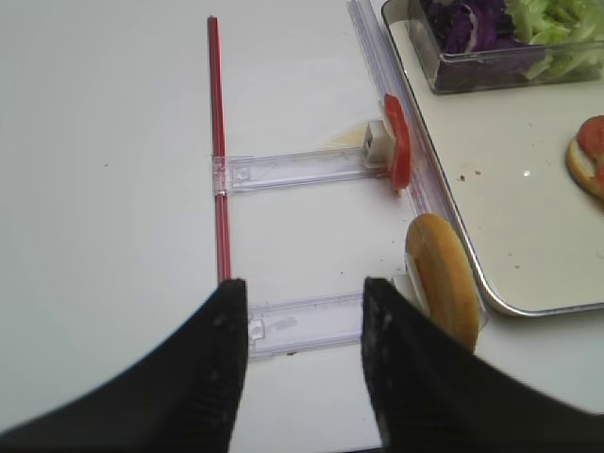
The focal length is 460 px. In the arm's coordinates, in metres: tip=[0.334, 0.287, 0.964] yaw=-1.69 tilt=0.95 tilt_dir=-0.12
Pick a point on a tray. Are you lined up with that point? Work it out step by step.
Tray: at (531, 228)
Spot straight below the gripper: (302, 428)
Offset right in the picture ≈ 0.185 m
Offset up in the picture ≈ 0.145 m
Picture right, in the arm's axes = (cos(yaw), sin(yaw)) = (cos(-1.69), sin(-1.69)) = (-0.119, -0.993)
Picture up, in the arm's axes = (-sin(yaw), cos(yaw)) = (0.993, -0.119)
Move = offset right × picture right + offset up × picture up = 0.185 × (-0.119, -0.993) + 0.145 × (0.993, -0.119) = (0.122, -0.201) m
New position = tip + move = (0.334, 0.287) + (0.122, -0.201) = (0.456, 0.086) m
Length of the move = √(0.122² + (-0.201)²) = 0.235 m
Lined up (within 0.02 m)? 0.235 ≥ 0.02, so no
